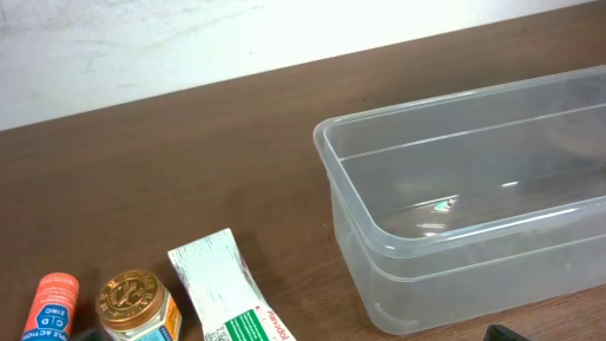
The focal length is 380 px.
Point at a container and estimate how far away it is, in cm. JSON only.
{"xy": [534, 236], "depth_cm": 19.9}
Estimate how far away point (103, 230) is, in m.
0.35
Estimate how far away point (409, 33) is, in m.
0.65
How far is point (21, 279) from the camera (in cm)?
31.8
